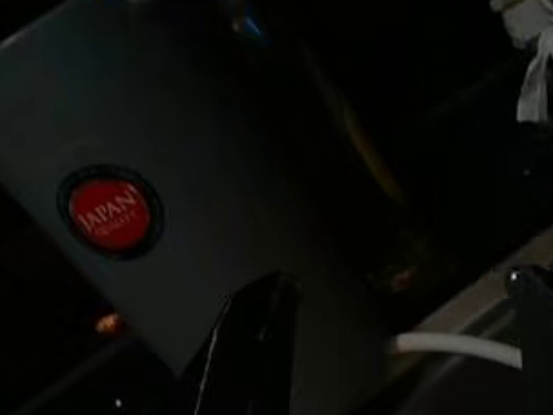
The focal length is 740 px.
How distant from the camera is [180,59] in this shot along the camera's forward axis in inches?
13.31

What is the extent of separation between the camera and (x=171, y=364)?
385mm

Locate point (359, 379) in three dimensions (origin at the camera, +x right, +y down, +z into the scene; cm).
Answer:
(4.4, 9.0, 38.9)

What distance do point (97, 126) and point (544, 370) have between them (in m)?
0.264

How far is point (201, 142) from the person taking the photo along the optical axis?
1.112ft

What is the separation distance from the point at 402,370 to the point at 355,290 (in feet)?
0.187

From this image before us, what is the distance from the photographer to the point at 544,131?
0.478 metres

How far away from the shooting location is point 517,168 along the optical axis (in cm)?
47.5

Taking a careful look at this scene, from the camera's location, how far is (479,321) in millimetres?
415

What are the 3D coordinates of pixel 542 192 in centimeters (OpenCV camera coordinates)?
(16.7, -1.0, 45.1)

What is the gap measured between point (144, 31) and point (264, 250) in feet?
0.368

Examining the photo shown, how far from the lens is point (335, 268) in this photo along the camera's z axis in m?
0.388

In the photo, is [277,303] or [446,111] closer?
[277,303]

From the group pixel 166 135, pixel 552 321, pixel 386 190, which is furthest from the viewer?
pixel 386 190

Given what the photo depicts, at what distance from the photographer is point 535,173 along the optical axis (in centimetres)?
46.5

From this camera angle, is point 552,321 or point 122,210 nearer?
point 552,321

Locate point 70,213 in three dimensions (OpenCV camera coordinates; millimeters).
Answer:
(-90, 3, 340)

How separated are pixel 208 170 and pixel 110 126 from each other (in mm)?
46

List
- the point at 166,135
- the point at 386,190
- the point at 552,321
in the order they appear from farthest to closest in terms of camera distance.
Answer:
the point at 386,190 > the point at 166,135 > the point at 552,321

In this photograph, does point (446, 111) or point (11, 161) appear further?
point (446, 111)

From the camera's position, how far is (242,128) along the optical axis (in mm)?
357

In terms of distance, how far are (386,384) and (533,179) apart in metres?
0.164

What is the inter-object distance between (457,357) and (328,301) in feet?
0.298
